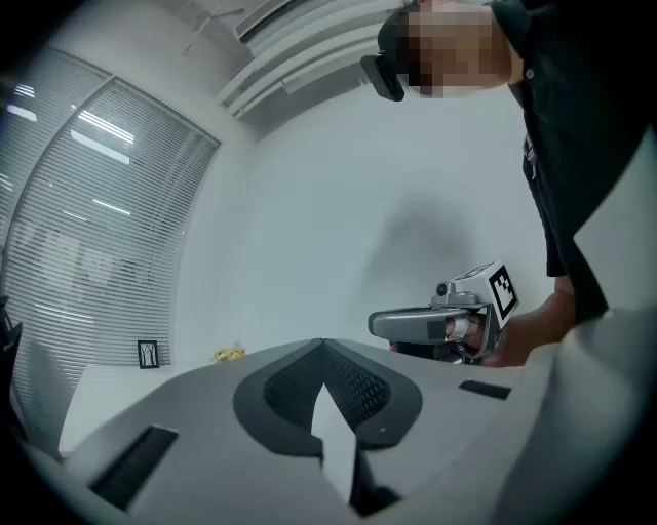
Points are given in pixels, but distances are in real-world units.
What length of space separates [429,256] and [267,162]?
49.46 inches

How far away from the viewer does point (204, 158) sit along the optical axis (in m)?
0.869

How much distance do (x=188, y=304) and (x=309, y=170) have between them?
1095mm

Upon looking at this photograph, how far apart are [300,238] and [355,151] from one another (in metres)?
0.488

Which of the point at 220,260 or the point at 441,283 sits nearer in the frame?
the point at 441,283

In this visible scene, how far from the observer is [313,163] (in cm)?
75.2

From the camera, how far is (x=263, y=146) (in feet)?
3.919

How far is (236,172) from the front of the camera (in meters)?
1.116

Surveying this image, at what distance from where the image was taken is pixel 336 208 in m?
0.608

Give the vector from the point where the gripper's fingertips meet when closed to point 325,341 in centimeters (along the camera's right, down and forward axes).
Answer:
(-1.0, 0.3, -0.7)

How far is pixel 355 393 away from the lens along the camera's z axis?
0.223 ft

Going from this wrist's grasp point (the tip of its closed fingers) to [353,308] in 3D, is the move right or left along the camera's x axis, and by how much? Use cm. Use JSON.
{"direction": "right", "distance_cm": 7.3}

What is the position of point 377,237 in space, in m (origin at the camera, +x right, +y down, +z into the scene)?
(0.162, -0.084, 0.497)

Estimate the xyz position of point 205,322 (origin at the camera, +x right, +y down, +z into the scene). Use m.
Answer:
(-0.830, 0.406, 0.851)

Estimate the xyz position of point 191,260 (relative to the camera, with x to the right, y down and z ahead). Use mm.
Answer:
(-893, -12, 818)

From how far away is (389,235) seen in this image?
1.563 feet

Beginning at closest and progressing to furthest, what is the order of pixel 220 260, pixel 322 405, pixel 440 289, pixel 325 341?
1. pixel 325 341
2. pixel 440 289
3. pixel 322 405
4. pixel 220 260

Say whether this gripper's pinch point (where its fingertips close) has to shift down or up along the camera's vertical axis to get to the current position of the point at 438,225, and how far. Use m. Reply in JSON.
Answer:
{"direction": "up", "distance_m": 0.167}

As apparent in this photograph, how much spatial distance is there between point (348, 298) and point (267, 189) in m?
0.871

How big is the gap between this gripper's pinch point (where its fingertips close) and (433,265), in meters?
0.408

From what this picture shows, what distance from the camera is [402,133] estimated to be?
52.3 cm

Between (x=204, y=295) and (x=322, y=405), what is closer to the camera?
(x=322, y=405)

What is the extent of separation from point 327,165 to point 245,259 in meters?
0.698

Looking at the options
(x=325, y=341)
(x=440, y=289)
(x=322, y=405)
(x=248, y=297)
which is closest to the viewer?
(x=325, y=341)

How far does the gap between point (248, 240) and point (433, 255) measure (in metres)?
0.943

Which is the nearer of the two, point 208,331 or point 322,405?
point 322,405

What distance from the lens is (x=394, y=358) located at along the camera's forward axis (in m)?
0.070
